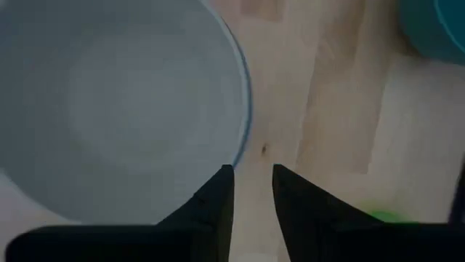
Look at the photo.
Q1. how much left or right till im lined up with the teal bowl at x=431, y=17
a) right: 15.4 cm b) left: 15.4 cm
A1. a

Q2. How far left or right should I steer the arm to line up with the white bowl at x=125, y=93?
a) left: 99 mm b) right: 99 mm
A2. a

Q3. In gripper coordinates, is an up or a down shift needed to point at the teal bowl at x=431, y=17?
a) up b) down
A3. a

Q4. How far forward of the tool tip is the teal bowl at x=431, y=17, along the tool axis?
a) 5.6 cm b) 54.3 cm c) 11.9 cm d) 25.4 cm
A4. c

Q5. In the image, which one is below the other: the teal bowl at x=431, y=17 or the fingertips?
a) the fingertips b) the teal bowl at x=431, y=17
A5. a

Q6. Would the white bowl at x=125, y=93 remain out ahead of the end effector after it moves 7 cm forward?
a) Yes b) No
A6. a

